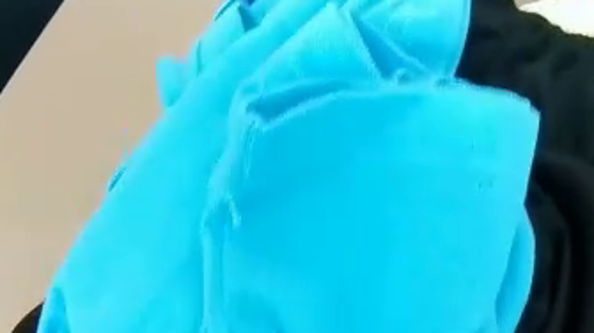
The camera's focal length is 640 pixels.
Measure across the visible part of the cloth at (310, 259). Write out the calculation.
Physical size: about 14.6 cm
Opposite edges: (105, 199), (517, 321)
Size in the image = sqrt((517 - 105)^2 + (321 - 199)^2) = 430 px
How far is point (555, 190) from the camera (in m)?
0.216
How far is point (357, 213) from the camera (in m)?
0.177
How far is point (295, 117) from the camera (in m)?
0.172
